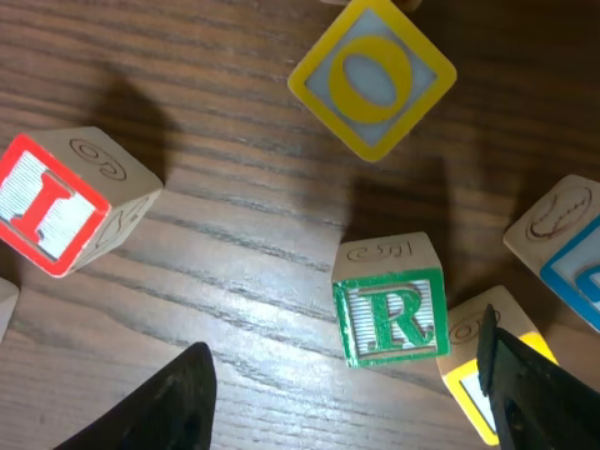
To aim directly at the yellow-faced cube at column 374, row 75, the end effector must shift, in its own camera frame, up.
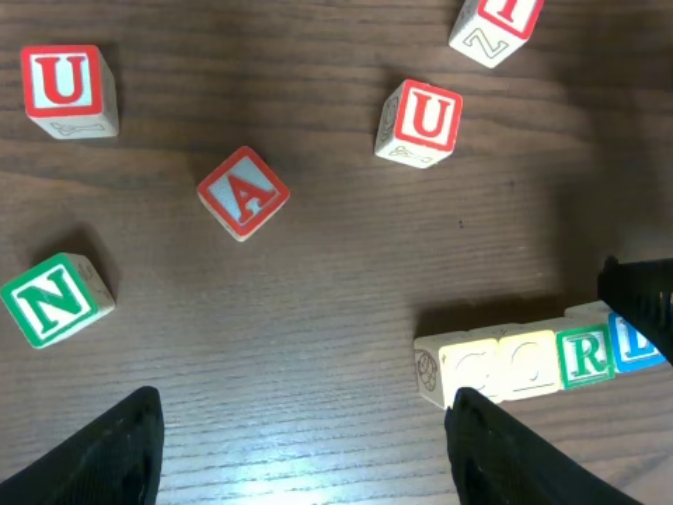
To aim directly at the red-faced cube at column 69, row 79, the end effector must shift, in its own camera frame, up.
